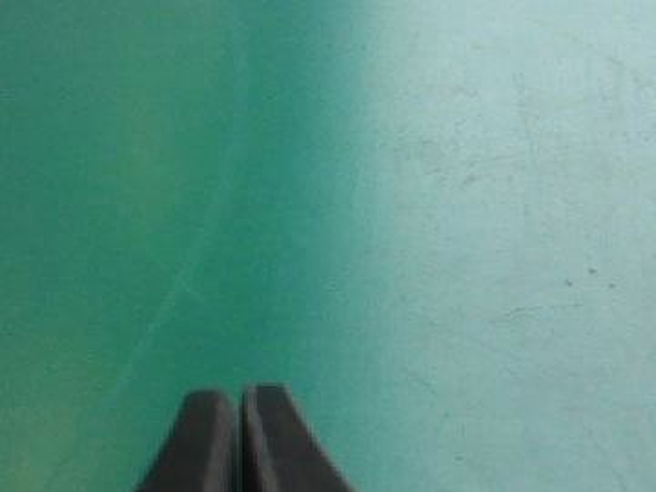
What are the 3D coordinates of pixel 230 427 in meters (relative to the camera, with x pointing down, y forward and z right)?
(0.021, 0.103, -0.011)

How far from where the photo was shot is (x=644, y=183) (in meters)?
0.458

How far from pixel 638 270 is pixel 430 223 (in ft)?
0.296

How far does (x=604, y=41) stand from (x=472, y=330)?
0.264 meters

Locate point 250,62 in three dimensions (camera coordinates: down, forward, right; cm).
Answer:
(-11.2, 54.4, -4.7)

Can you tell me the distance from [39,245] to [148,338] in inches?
3.32

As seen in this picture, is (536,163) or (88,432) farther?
(536,163)

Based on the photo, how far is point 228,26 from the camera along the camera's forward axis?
58.0 centimetres

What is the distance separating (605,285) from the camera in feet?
1.322

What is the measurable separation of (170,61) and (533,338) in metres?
0.287

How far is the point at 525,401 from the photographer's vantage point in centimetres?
35.4

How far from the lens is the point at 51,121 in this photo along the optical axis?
49.4 cm

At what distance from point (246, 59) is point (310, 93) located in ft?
0.186

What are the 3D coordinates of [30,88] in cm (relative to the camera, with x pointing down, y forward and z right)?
(-9.4, 52.1, -17.7)

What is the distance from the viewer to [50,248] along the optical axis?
0.413 metres

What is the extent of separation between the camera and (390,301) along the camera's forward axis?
1.288 feet

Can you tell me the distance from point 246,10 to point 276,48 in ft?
0.183

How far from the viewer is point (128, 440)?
1.097 feet

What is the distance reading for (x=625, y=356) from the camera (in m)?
0.373

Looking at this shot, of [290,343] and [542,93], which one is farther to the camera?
[542,93]
